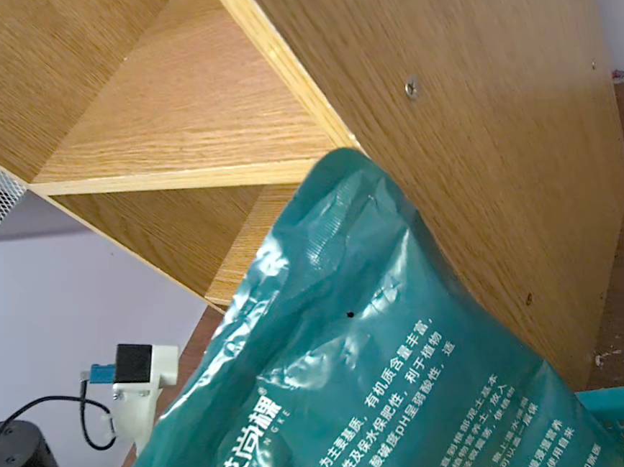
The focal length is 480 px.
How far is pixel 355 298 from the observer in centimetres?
17.8

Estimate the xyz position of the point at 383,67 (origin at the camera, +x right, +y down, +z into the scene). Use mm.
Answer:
(28, -57, 189)

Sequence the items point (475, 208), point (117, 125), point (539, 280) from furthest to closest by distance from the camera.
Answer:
point (117, 125)
point (539, 280)
point (475, 208)

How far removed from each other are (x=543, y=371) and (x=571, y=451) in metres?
0.04

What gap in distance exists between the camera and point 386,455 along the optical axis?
17.8 centimetres

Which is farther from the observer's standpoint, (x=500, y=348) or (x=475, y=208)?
(x=475, y=208)

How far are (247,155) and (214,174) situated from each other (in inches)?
0.94

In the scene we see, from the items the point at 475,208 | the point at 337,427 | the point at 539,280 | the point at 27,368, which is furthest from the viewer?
the point at 27,368

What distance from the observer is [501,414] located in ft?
0.64

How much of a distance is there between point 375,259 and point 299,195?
3.4cm

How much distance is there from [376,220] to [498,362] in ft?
0.27

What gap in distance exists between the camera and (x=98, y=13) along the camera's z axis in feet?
1.43

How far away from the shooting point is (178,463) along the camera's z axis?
18.5 cm

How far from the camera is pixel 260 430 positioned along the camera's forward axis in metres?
0.18

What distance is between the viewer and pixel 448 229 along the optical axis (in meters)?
0.22

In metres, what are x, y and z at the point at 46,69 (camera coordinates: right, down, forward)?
(-0.179, -0.103, 0.409)

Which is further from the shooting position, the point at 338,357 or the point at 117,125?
the point at 117,125

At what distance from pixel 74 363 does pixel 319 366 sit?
66.3 cm

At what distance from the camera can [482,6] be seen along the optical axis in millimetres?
240

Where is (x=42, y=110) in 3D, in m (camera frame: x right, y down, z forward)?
(-0.182, -0.076, 0.405)

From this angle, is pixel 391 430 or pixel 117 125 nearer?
pixel 391 430

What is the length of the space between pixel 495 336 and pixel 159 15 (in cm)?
39.0

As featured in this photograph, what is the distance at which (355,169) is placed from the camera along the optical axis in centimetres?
17.5
